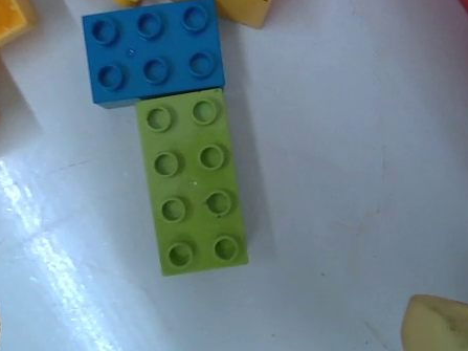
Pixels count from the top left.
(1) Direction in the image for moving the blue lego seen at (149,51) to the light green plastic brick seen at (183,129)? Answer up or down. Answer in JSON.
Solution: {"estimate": "down"}
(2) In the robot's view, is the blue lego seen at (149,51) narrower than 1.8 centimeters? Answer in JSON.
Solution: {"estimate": false}
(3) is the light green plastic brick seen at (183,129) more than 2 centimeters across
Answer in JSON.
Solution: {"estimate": true}
